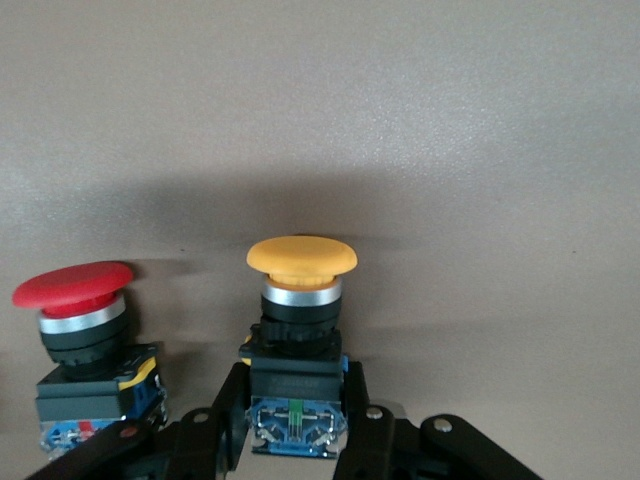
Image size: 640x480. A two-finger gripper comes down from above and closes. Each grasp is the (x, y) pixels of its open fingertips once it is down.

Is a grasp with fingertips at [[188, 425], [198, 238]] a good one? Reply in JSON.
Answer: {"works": false, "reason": "misses"}

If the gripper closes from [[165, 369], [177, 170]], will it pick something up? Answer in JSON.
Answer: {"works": false, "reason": "finger_hits_object"}

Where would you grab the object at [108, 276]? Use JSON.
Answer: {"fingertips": [[107, 246], [117, 431]]}

